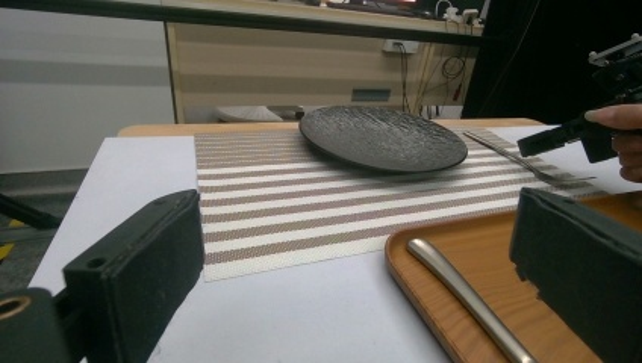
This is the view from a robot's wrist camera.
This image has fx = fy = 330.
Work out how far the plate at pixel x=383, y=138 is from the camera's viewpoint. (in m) ~0.433m
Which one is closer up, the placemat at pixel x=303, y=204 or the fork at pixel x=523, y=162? the placemat
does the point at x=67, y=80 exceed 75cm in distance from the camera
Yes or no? yes
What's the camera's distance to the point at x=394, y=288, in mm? ~218mm
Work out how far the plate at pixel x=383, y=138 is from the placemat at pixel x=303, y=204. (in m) ~0.188m
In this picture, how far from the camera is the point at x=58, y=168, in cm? ~125.0cm
